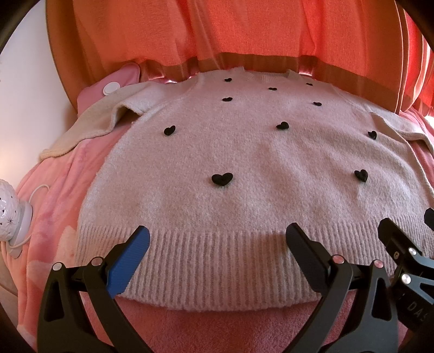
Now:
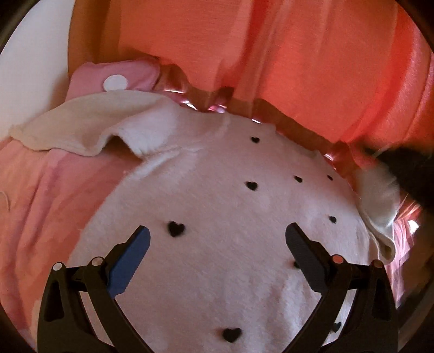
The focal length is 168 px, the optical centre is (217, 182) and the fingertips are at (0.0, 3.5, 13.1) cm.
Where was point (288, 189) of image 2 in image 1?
[263, 95]
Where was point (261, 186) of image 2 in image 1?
[237, 98]
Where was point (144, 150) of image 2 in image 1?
[143, 109]
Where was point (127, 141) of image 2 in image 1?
[130, 107]
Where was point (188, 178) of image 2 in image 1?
[177, 111]
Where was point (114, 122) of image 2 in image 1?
[118, 102]
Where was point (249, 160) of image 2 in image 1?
[225, 90]
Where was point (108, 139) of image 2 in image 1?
[118, 114]
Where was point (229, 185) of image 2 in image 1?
[210, 104]
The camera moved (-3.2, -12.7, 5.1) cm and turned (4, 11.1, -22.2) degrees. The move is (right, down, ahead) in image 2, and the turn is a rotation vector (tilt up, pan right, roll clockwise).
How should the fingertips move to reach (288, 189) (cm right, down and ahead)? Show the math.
Same point in image 1: (263, 95)
Lens distortion: too large to triangulate
Depth by eye ≈ 25.6 cm
Right of the camera ≈ 11.4 cm
Down from the camera ≈ 1.2 cm
Offset = (right, down, depth) - fingertips = (11.4, 1.2, 25.6) - (0.0, 3.5, 13.1) = (11.4, -2.3, 12.5) cm
If I closed now, would that point be between the fingertips? no
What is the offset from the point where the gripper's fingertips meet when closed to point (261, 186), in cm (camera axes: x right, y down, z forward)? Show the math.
Same point in image 1: (237, 98)
Lens distortion: too large to triangulate
Depth by eye ≈ 24.1 cm
Right of the camera = (x - centre x) · depth / focal length = (261 - 217) · 24.1 / 168 = 6.3 cm
Down from the camera = (y - centre y) · depth / focal length = (186 - 182) · 24.1 / 168 = 0.6 cm
Offset = (right, down, depth) - fingertips = (6.3, 0.6, 24.1) - (0.0, 3.5, 13.1) = (6.3, -2.9, 11.0) cm
If I closed now, would that point be between the fingertips? no
